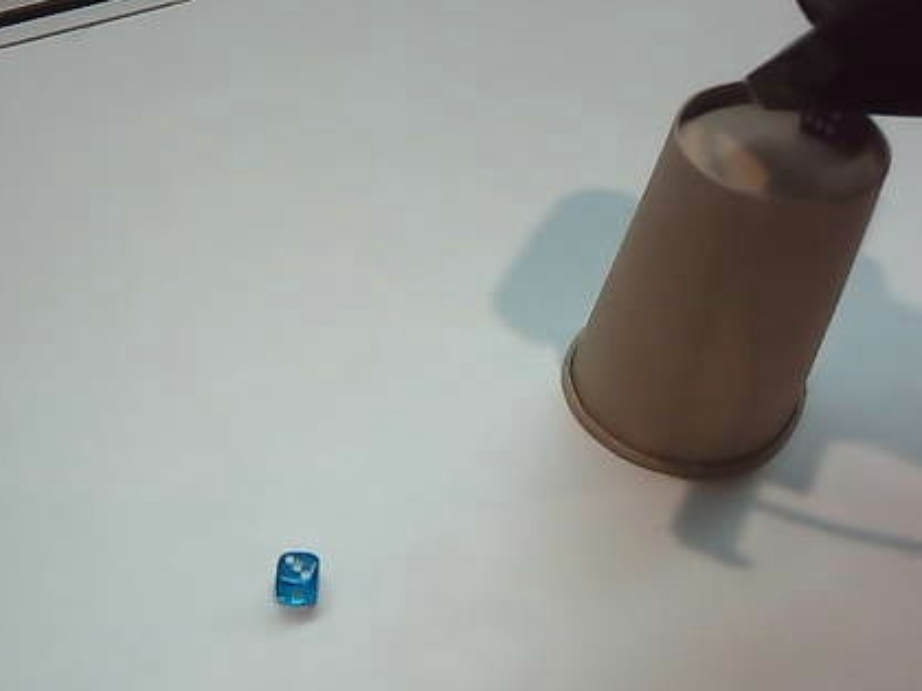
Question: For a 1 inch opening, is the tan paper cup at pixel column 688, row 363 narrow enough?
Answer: nope

